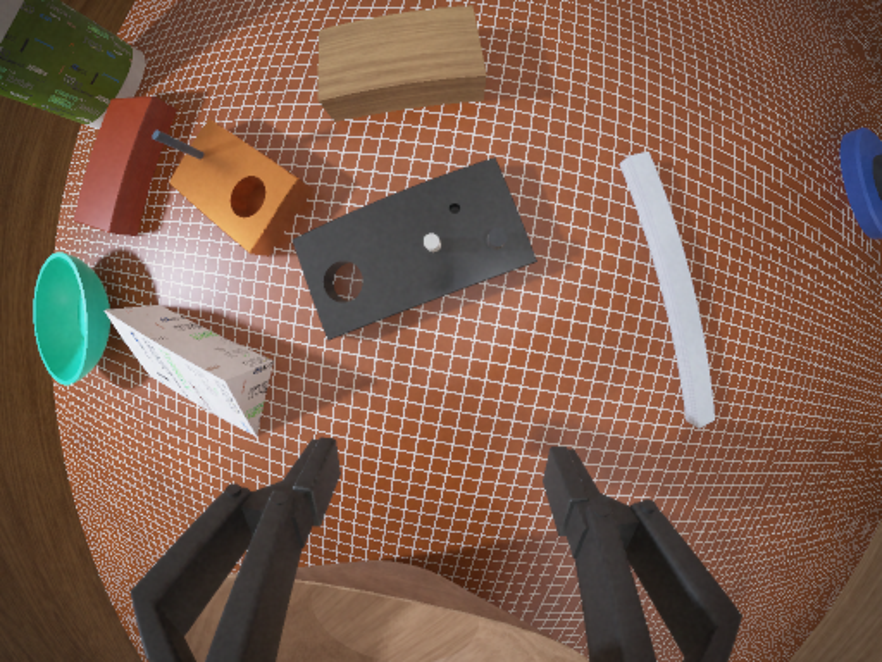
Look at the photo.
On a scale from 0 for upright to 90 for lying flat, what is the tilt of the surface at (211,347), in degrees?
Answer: 0
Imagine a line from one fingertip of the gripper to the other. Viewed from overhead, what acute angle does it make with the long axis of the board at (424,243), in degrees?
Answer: 23
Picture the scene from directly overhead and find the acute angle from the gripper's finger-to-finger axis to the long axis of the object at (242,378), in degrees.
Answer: 18
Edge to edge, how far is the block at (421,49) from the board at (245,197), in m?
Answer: 0.03
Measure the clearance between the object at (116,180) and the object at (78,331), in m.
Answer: 0.02
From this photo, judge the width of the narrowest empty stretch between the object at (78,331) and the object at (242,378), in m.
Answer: 0.03
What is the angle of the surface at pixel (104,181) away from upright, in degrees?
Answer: 90
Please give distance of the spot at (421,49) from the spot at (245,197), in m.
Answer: 0.11
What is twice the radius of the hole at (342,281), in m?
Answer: 0.02
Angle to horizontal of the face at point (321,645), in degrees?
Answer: 52
